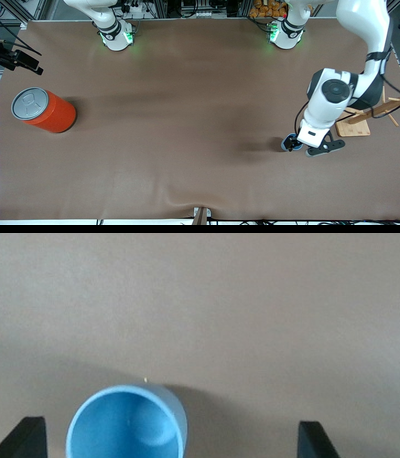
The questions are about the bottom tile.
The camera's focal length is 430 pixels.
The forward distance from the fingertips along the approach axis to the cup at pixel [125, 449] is 0.187 m.
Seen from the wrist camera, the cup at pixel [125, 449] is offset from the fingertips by 0.053 m to the left.
